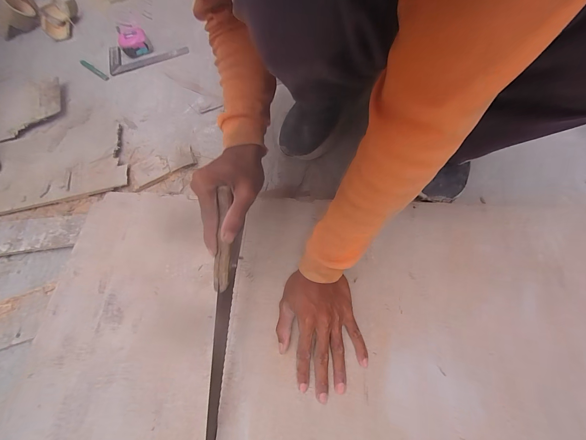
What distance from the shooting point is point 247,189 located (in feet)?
1.034

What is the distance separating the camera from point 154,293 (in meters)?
0.413

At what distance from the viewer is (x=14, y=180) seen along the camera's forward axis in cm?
58.2

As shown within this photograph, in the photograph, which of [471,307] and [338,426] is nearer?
[338,426]

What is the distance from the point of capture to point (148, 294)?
413 millimetres

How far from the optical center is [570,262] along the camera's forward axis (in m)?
0.395

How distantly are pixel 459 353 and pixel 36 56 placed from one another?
124.0 cm

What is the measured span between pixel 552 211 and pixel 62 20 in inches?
53.07

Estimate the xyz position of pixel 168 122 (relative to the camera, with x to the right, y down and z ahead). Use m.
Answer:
(-0.300, -0.236, 0.634)

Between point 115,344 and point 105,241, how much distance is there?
0.169 meters

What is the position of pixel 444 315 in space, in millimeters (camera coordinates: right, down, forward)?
(223, 141, 386)

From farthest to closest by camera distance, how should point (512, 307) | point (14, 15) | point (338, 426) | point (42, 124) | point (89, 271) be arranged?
point (14, 15)
point (42, 124)
point (89, 271)
point (512, 307)
point (338, 426)

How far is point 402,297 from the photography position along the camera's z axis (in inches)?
15.64

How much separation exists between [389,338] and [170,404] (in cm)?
31.2

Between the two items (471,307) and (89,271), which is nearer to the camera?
(471,307)

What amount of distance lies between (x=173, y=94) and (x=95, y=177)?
0.277m

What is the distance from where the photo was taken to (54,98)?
65.9 cm

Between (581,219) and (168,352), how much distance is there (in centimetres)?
68.0

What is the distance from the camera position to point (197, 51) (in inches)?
28.30

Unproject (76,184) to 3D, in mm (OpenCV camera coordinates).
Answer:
(-461, -75, 557)

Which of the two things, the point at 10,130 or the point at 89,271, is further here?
the point at 10,130

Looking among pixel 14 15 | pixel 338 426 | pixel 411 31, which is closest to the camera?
pixel 411 31

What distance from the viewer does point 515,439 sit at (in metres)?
0.321
